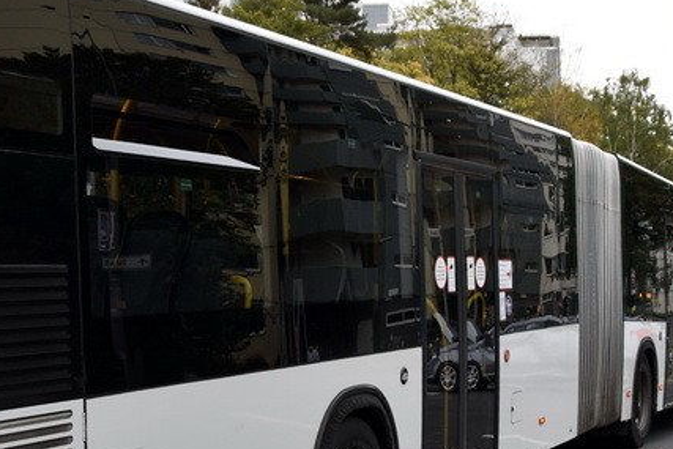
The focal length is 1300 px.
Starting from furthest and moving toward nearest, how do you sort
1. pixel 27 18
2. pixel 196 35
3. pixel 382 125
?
pixel 382 125
pixel 196 35
pixel 27 18

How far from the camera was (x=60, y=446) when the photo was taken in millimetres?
4635

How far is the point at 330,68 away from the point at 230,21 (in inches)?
36.3

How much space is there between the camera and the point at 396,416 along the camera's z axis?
7453 millimetres

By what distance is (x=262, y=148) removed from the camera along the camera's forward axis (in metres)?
6.19

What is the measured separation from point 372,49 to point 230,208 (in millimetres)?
51760

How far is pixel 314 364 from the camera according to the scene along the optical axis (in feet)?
21.3

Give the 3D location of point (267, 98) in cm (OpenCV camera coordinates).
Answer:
(-33, -60, 629)

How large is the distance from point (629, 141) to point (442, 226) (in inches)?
2590

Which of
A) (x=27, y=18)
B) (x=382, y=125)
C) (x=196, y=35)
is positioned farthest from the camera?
(x=382, y=125)

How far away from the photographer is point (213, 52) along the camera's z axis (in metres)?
5.85

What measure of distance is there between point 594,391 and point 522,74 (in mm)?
42385

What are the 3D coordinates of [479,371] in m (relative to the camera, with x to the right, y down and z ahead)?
(0.98, 1.00, 8.77)

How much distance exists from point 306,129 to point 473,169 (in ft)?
8.40

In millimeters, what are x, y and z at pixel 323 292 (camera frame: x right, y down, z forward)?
(-64, 351, 6682)

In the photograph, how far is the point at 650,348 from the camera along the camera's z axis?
45.5ft

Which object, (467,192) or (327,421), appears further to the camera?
(467,192)

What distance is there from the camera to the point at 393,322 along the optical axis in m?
7.47

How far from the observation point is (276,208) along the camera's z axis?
6262mm

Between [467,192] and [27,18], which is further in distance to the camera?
[467,192]

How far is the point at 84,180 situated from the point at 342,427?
252 cm

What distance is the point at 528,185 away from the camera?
33.1ft
